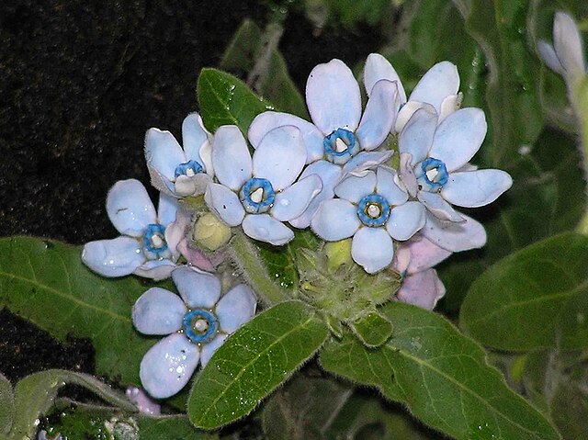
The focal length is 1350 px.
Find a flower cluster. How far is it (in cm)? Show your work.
Location: (291, 190)
Opposite edges: (104, 275), (482, 124)
Apparent span = √((482 − 104)² + (275 − 124)²) = 407 px
Actual span ≈ 8.3 cm
Distance = focal length × actual span / apparent span = 1350 × 8.3 / 407 = 27.5 cm
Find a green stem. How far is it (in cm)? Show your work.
Location: (255, 270)
Opposite edges: (233, 237), (277, 303)
Apparent span = √((277 − 233)² + (303 − 237)²) = 79 px
Actual span ≈ 1.6 cm
Distance = focal length × actual span / apparent span = 1350 × 1.6 / 79 = 27.3 cm
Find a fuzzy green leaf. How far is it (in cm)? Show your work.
Location: (254, 364)
Opposite edges: (191, 421), (312, 310)
Apparent span = √((312 − 191)² + (421 − 310)²) = 164 px
Actual span ≈ 3.3 cm
Distance = focal length × actual span / apparent span = 1350 × 3.3 / 164 = 27.2 cm
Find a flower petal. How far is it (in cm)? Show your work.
Location: (288, 119)
Opposite edges: (253, 121), (322, 143)
Apparent span = √((322 − 253)² + (143 − 121)²) = 72 px
Actual span ≈ 1.5 cm
Distance = focal length × actual span / apparent span = 1350 × 1.5 / 72 = 28.1 cm
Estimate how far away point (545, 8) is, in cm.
36.4
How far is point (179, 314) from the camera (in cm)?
29.1
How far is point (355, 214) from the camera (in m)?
0.267
